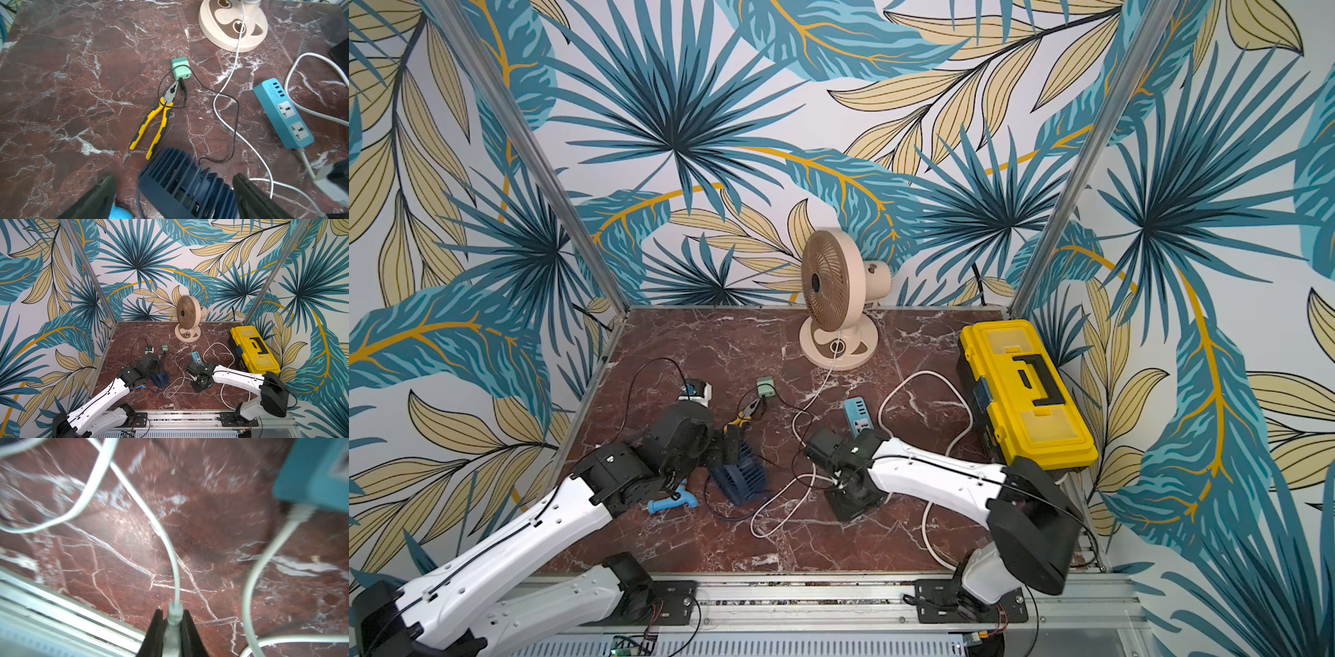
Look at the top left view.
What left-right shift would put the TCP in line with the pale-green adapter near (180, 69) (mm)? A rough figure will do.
right: 16 millimeters

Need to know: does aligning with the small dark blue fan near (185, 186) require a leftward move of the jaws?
no

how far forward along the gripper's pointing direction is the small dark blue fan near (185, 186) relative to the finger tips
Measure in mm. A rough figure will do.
about 23 millimeters

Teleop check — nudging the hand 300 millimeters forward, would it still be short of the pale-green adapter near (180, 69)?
no

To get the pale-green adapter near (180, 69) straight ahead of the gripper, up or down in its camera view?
up

